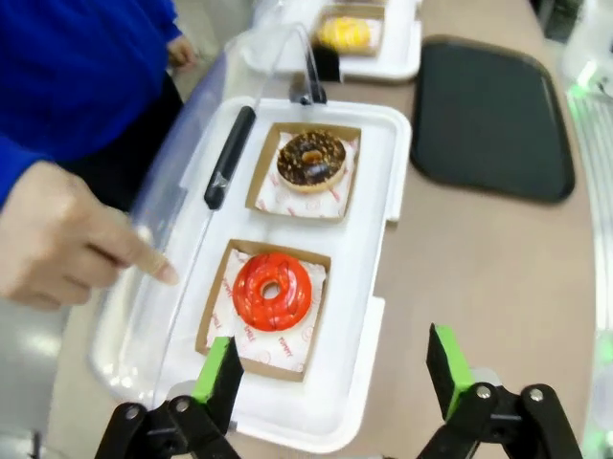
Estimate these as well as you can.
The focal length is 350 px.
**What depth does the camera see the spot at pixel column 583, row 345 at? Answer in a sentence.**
In this image, the depth of the spot at pixel column 583, row 345 is roughly 12.7 in.

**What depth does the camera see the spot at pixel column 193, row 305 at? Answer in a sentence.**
In this image, the depth of the spot at pixel column 193, row 305 is roughly 16.6 in.

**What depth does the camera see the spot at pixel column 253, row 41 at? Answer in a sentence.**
In this image, the depth of the spot at pixel column 253, row 41 is roughly 13.8 in.

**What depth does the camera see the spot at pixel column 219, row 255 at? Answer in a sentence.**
In this image, the depth of the spot at pixel column 219, row 255 is roughly 17.5 in.

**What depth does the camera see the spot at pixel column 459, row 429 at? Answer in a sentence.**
In this image, the depth of the spot at pixel column 459, row 429 is roughly 3.0 in.

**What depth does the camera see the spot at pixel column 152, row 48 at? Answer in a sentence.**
In this image, the depth of the spot at pixel column 152, row 48 is roughly 23.4 in.

